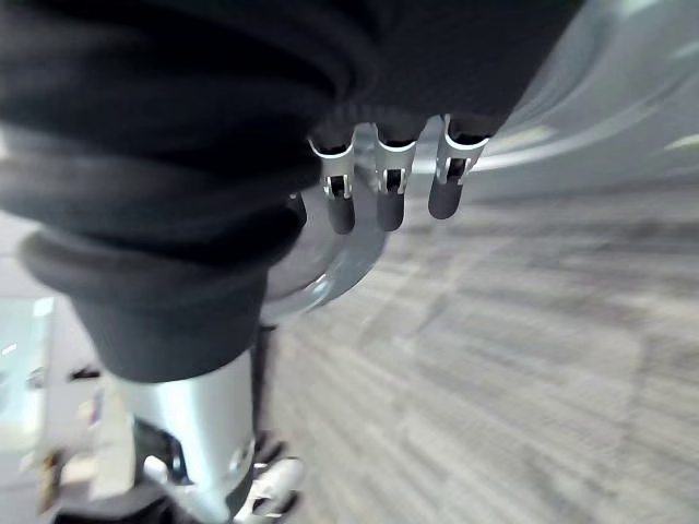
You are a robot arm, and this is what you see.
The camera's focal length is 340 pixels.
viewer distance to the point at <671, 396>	0.384m
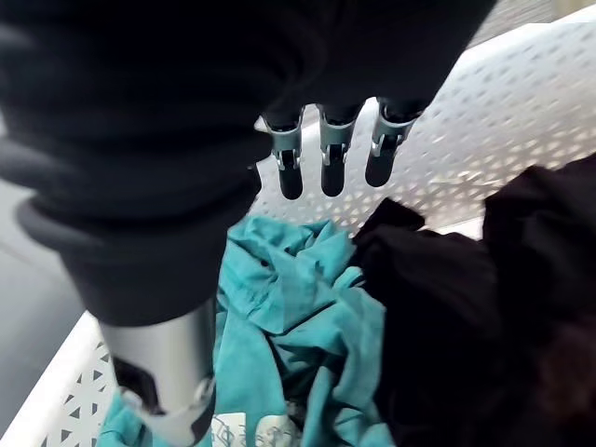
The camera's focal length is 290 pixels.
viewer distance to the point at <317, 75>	0.069m
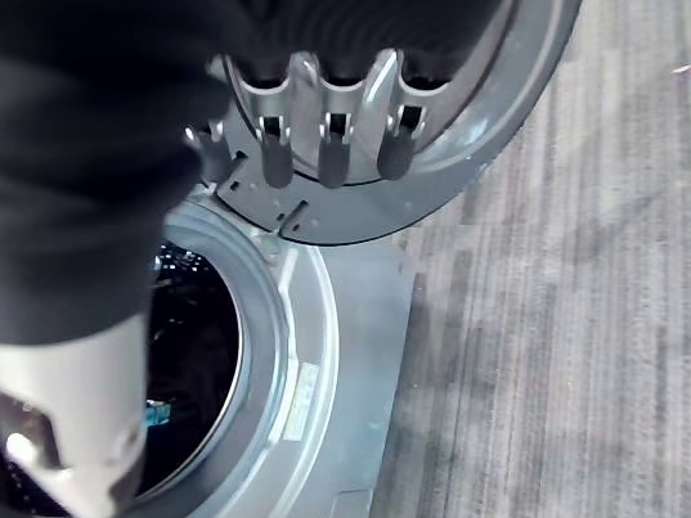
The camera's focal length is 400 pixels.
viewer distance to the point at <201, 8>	0.046m
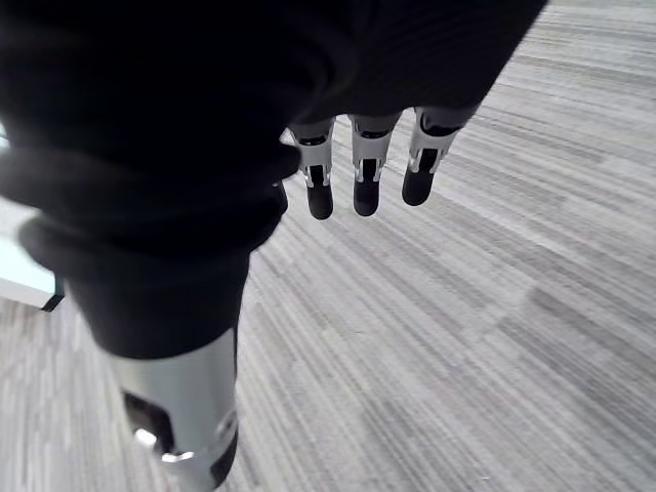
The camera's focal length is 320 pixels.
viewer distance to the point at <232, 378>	0.135m
